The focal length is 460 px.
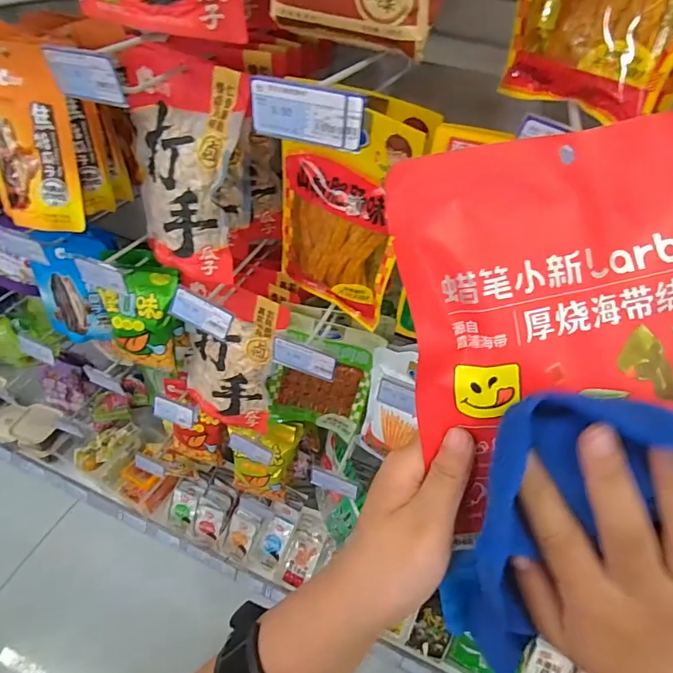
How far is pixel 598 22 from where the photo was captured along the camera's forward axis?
14.39 inches

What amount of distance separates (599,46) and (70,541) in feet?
5.788

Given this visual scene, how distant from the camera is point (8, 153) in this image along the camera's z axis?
22.07 inches

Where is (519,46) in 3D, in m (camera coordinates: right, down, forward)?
(0.173, -0.275, 0.441)

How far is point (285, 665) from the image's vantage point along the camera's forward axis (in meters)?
0.243

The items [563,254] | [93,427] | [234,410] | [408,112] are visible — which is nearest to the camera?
[563,254]

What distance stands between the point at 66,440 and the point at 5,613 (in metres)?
0.500

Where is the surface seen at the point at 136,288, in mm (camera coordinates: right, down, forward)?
(-300, -72, 696)

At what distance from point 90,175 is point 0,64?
140 mm

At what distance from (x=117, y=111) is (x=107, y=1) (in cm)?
17.5

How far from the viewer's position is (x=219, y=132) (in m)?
0.524

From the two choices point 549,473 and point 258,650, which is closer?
point 549,473

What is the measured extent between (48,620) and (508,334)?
5.700 ft

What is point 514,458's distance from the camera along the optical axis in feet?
0.655

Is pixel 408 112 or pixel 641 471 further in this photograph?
pixel 408 112

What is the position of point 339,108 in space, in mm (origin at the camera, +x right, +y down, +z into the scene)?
(2, -167, 340)

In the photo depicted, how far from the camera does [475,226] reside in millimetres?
197

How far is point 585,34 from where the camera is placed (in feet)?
1.222

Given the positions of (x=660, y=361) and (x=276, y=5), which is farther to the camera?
(x=276, y=5)

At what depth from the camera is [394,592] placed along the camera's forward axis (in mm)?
217

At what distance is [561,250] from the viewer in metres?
0.204

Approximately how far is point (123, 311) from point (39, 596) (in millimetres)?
1208

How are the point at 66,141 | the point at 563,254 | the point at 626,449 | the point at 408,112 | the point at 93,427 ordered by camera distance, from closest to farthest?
1. the point at 626,449
2. the point at 563,254
3. the point at 408,112
4. the point at 66,141
5. the point at 93,427
